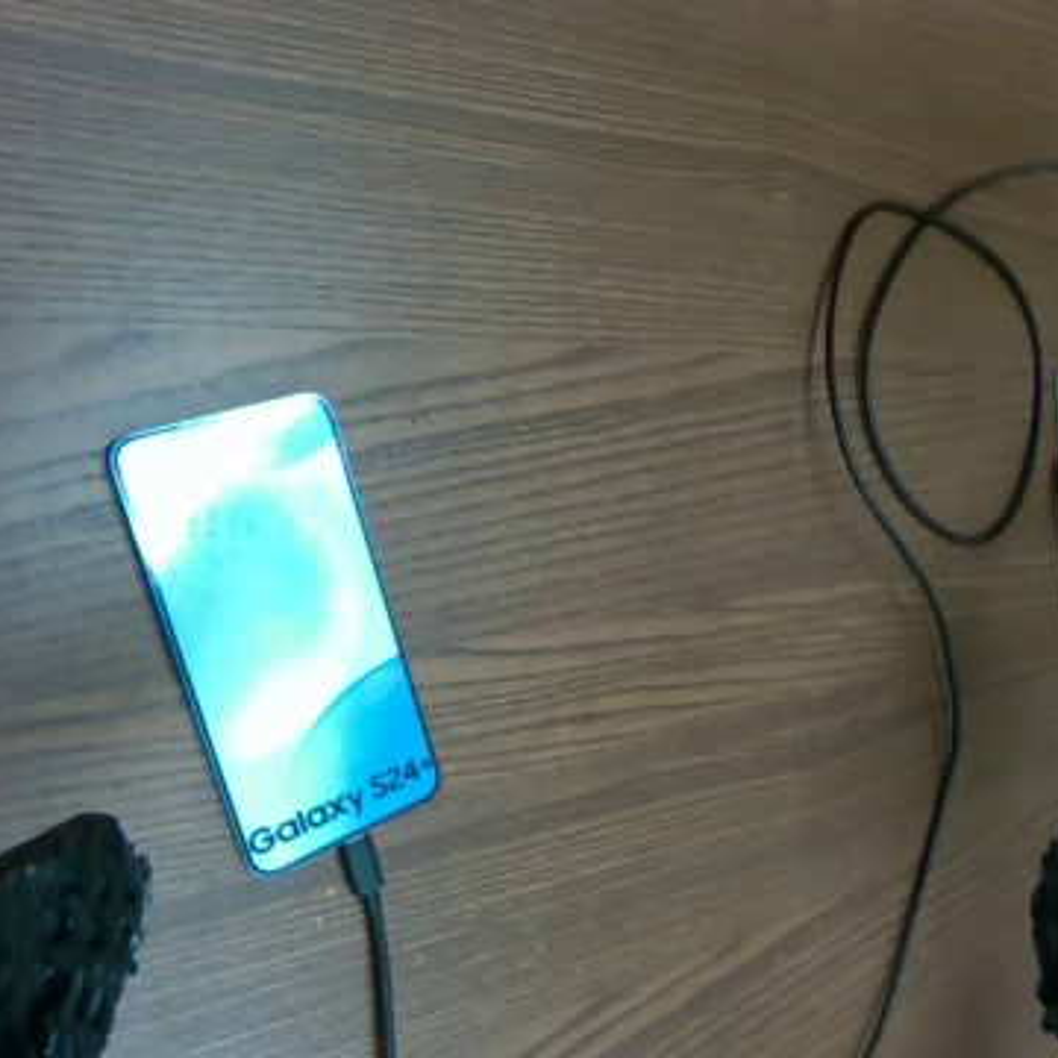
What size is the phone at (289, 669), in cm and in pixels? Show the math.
Physical size ≈ 15.6 cm
Opposite edges: (215, 416), (340, 842)
Apparent size = √((340 - 215)² + (842 - 416)²) = 444 px
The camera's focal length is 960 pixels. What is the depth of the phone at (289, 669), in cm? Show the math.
Distance from the camera = focal length × physical size / apparent size = 960 × 15.6 / 444 = 33.7 cm
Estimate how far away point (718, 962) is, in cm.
45.3
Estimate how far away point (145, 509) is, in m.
0.308
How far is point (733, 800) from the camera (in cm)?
45.9
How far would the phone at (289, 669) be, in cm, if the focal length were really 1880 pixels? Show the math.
Distance from the camera = focal length × physical size / apparent size = 1880 × 15.6 / 444 = 66.1 cm
